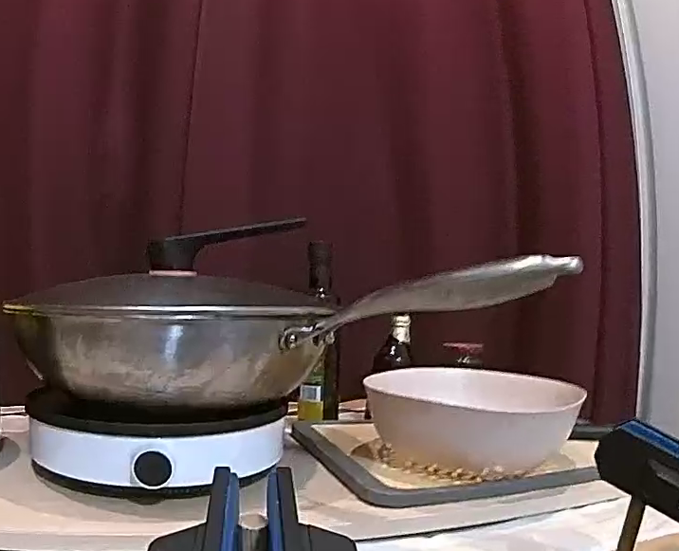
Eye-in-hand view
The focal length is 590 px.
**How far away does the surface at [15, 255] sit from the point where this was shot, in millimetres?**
approx. 752 mm

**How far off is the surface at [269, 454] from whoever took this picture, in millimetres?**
approx. 498 mm

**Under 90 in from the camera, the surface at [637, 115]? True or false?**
true

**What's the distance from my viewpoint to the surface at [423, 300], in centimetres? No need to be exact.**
approx. 42 cm

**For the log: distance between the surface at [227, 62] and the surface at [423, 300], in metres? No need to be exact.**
approx. 0.58 m

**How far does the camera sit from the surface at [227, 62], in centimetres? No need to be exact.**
approx. 84 cm

